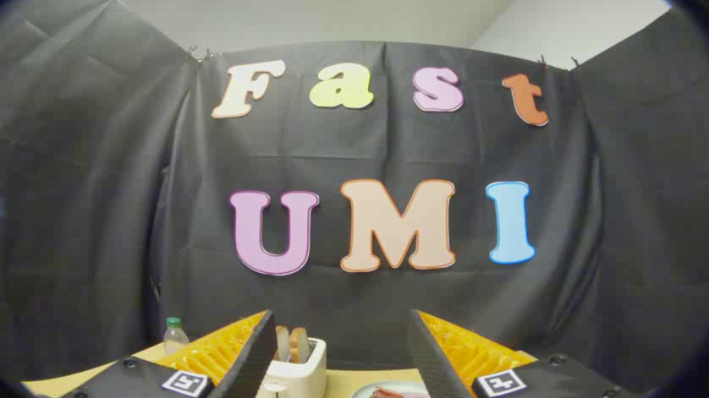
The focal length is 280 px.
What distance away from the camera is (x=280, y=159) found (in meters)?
0.897

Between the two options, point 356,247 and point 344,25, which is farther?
point 344,25

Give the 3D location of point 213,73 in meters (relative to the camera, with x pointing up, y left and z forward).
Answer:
(0.664, 0.642, 1.030)

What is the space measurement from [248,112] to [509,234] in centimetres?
104.8

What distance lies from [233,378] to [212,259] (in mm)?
872

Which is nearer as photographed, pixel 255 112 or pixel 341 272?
pixel 341 272

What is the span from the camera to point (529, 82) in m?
0.911

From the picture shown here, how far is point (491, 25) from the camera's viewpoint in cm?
160.8

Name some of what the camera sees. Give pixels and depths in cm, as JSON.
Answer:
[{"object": "small bottle", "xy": [174, 335], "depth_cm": 40.1}, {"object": "white toaster", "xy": [292, 384], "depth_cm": 36.2}]

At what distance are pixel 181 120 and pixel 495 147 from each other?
1.229m

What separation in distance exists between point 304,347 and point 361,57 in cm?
114.1

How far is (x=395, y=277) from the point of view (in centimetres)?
78.6

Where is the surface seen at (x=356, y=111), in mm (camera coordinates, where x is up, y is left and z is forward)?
(350, -8, 928)

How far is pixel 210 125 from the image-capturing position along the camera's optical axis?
95.2 centimetres

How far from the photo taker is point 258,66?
1.017 meters

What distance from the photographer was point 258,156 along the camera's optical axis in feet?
2.963

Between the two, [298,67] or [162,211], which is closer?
[162,211]

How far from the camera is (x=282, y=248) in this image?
0.822 m
